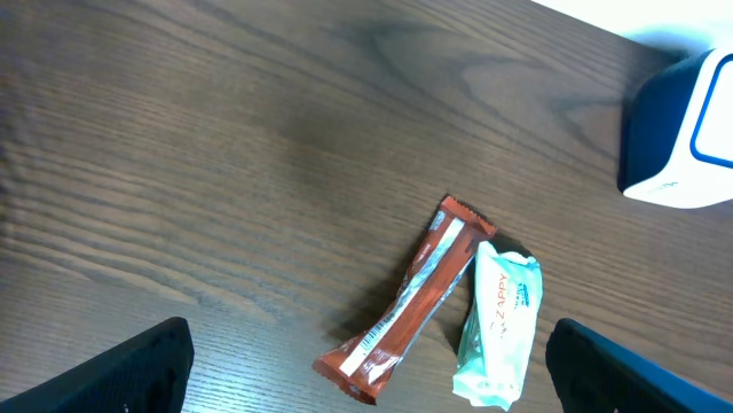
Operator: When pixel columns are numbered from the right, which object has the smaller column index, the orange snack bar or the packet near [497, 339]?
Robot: The packet.
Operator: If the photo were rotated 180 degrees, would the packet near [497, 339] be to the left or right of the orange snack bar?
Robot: Left.
